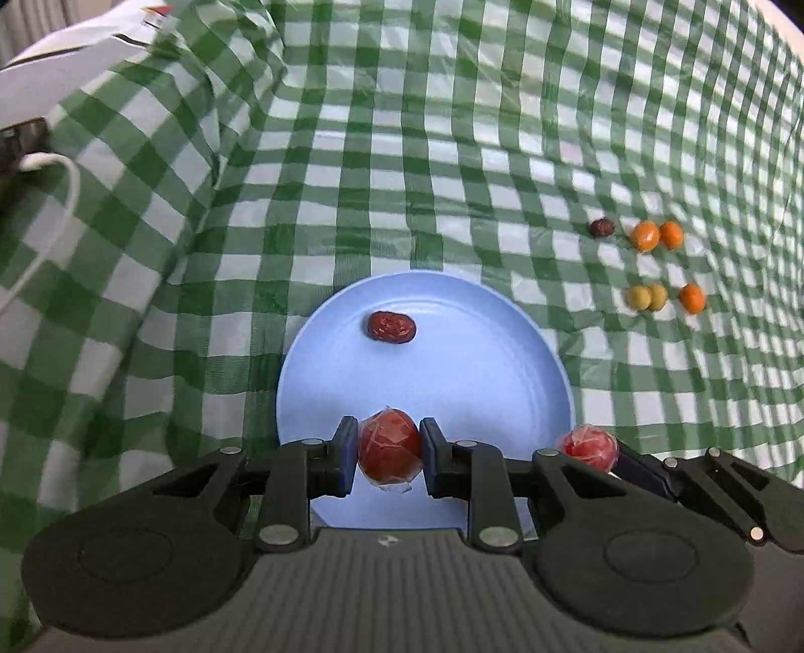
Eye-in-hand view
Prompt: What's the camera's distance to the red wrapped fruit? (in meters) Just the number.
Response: 0.131

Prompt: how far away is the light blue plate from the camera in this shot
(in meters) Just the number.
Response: 0.262

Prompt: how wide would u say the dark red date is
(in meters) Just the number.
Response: 0.021

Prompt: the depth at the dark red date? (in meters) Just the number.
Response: 0.249

